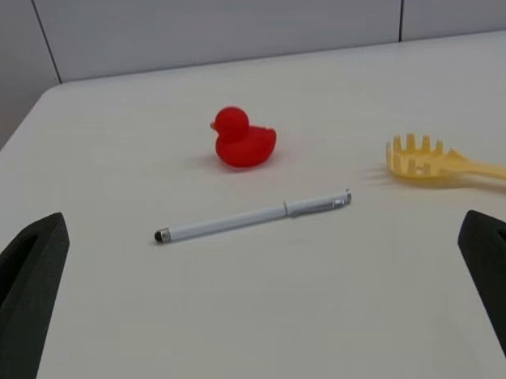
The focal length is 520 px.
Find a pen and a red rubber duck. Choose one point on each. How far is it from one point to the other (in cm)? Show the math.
Pen: pixel (315, 205), depth: about 36.5 cm
Red rubber duck: pixel (246, 141), depth: about 41.4 cm
Offset across the image: about 7.2 cm
Depth offset = 41.4 - 36.5 = 4.9 cm
Straight-line distance = sqrt(offset across the image^2 + depth offset^2) = sqrt(7.2^2 + 4.9^2) = 8.7 cm
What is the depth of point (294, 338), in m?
0.281
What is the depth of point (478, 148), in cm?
40.2
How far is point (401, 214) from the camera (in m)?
0.352
